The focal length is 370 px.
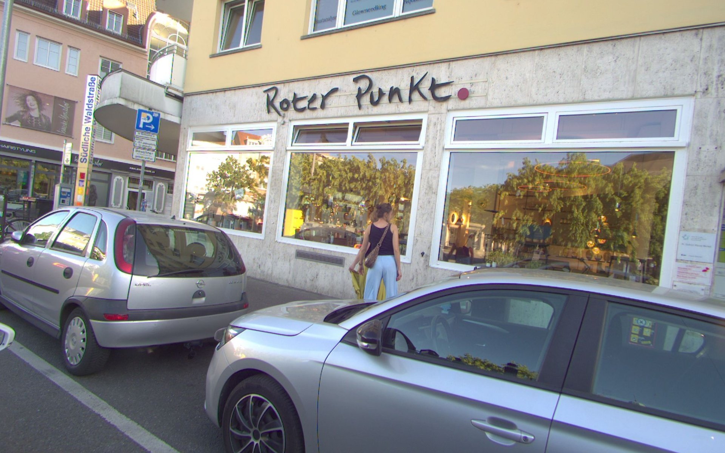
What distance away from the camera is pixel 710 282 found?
15.1 feet

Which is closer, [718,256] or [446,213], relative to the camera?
[718,256]

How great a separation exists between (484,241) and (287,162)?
635cm

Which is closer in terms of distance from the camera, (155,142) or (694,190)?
(694,190)

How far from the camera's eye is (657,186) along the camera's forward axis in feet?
23.9

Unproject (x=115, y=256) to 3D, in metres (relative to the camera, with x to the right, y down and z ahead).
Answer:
(-2.12, 0.16, 3.17)

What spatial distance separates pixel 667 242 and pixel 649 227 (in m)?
2.60

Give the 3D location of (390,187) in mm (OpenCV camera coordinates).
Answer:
(879, -1569, 12446)

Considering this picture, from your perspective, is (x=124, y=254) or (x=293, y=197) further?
(x=293, y=197)

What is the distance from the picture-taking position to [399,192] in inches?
517

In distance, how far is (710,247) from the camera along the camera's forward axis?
460 cm

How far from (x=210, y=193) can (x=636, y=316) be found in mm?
10983

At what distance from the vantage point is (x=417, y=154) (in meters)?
6.52

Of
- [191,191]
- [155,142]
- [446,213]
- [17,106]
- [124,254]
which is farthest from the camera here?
[17,106]

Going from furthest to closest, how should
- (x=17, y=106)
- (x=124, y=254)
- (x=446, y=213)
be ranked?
(x=17, y=106) → (x=446, y=213) → (x=124, y=254)

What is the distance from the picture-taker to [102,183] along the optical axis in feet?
78.1

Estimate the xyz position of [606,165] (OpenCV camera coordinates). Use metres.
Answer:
(4.00, -1.12, 6.14)

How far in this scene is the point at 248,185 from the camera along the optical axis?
15308mm

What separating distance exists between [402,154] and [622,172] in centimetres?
803

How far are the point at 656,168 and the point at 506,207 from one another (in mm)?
11409

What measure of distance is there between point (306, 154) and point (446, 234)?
360 centimetres

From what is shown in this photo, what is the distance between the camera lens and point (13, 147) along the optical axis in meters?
20.8

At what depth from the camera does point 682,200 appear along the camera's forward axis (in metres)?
4.80
